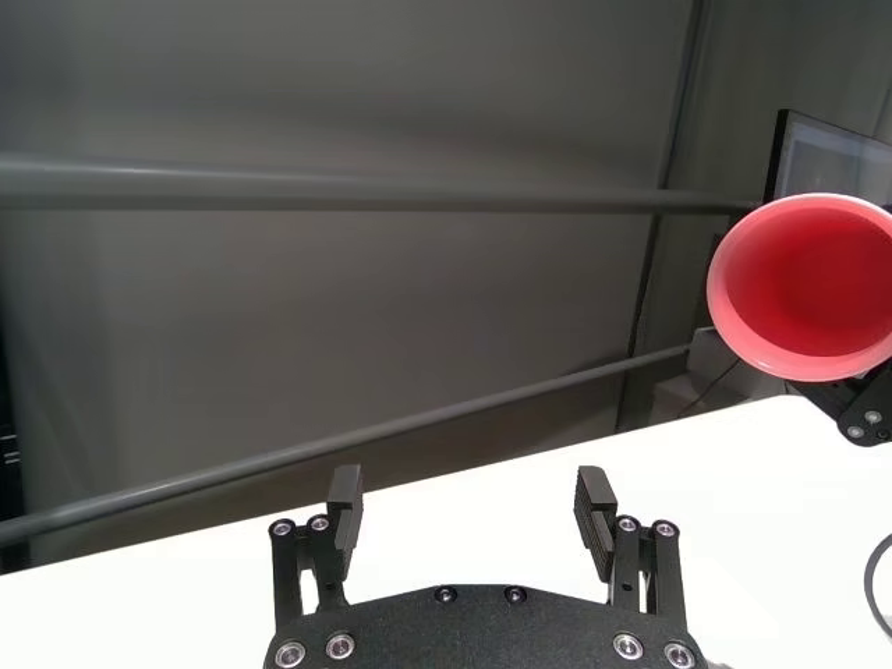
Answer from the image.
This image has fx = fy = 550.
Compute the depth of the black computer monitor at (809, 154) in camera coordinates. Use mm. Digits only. 976
